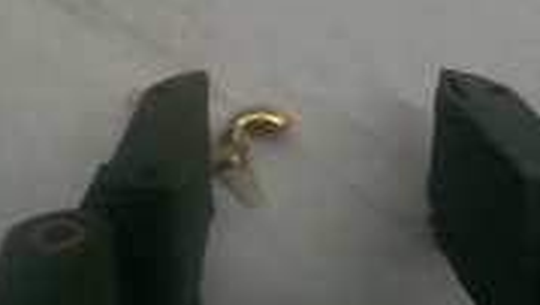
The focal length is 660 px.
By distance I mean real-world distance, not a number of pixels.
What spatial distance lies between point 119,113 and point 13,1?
30 millimetres

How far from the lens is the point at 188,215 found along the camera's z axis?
0.238ft

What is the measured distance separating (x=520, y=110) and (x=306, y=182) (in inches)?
1.64

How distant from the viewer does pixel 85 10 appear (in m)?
0.119

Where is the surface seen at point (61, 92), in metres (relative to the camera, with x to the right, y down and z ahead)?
(-0.037, -0.011, 0.117)

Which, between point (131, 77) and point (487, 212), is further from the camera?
point (131, 77)

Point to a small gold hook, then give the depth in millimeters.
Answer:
[260,119], 114 millimeters

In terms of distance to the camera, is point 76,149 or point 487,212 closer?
point 487,212

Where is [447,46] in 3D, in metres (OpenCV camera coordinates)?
(0.032, -0.019, 0.118)

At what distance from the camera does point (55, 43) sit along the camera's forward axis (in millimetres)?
118

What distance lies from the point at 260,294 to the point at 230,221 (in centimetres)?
1.3

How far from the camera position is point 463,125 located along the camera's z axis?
83 millimetres

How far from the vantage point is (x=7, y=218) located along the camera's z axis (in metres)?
0.114

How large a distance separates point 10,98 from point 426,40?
0.249 feet

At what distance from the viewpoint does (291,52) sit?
118mm

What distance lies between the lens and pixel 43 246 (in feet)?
0.214

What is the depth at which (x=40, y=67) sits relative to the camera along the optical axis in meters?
0.118
